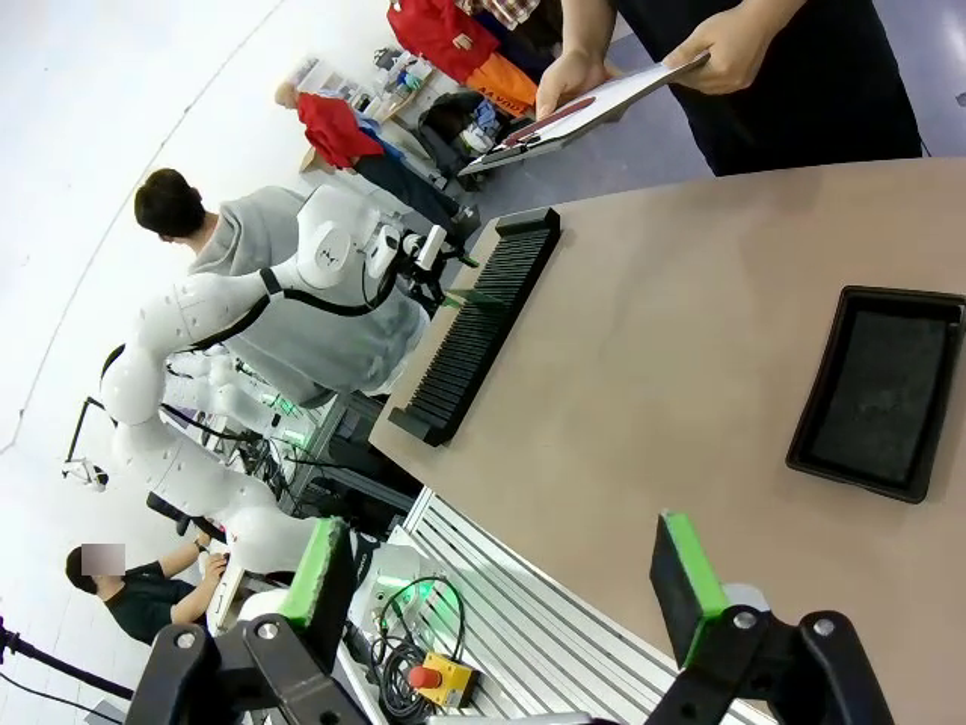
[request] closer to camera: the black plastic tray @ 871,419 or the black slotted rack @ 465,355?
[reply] The black plastic tray
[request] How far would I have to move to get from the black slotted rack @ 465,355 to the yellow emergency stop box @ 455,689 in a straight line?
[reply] Roughly 58.1 cm
